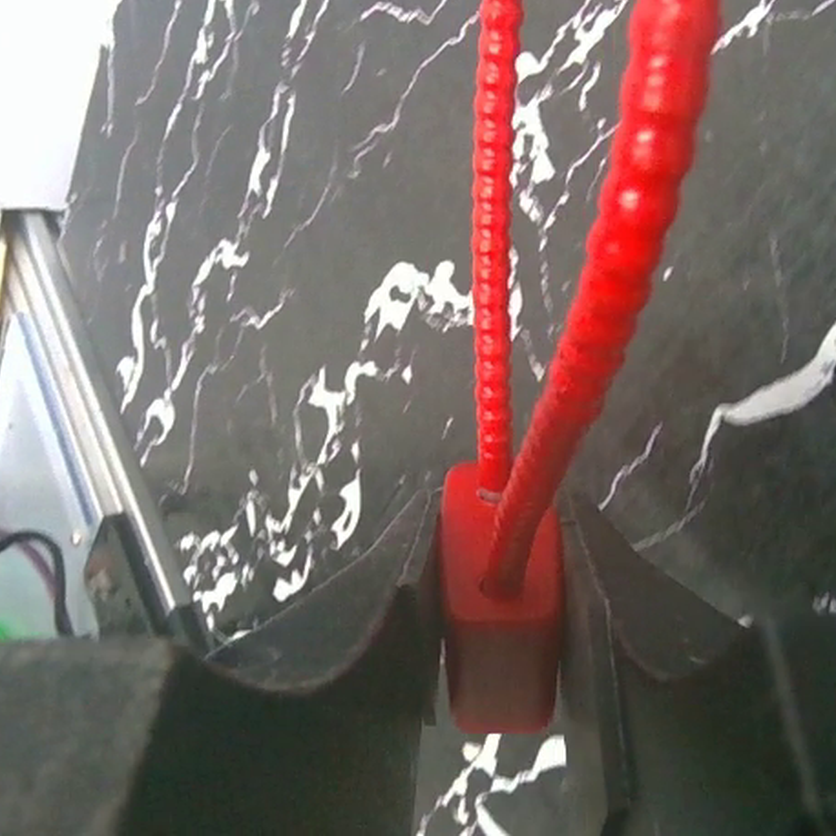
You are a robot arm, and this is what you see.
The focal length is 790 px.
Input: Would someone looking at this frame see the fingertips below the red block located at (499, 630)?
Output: No.
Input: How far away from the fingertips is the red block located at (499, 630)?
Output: About 4.0 cm.
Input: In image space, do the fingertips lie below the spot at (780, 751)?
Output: No.
